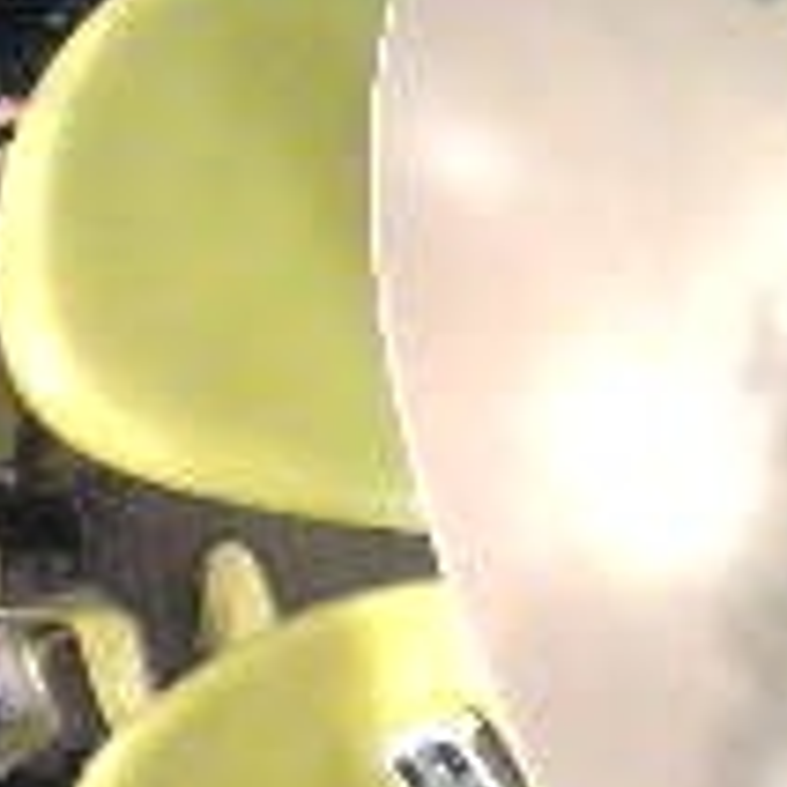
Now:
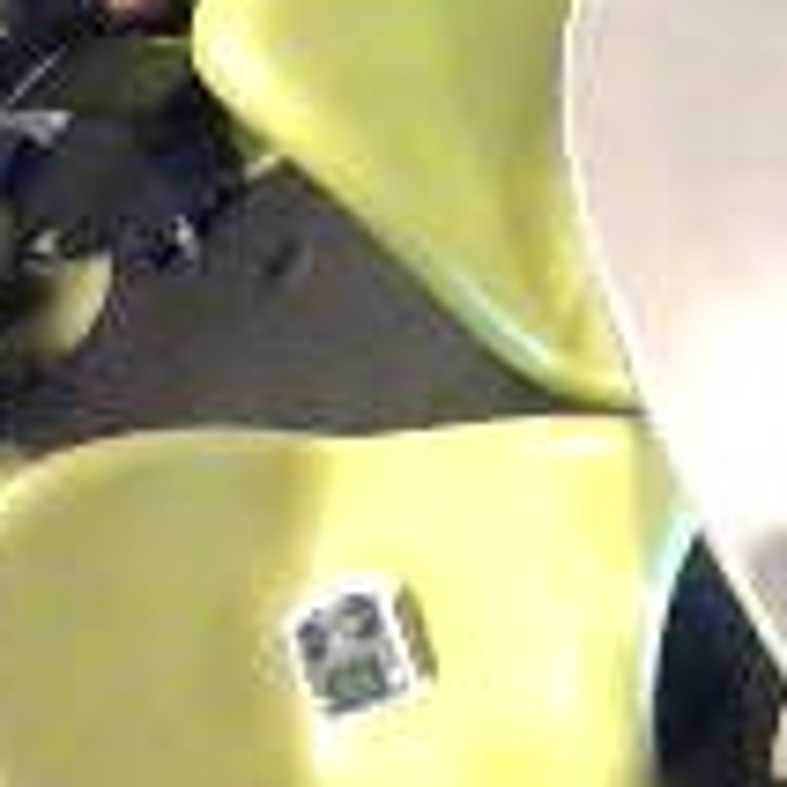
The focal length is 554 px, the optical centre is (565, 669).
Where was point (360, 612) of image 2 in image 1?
[447, 759]
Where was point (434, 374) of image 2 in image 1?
hidden
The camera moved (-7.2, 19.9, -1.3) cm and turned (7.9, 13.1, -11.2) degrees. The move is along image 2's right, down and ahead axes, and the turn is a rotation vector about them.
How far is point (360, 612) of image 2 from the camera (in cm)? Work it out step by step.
Same point in image 1: (447, 759)
Lens distortion: too large to triangulate
Depth by eye ≈ 57.6 cm
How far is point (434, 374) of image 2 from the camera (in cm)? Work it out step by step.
Same point in image 1: hidden, so can't triangulate
Depth by eye ≈ 108.6 cm
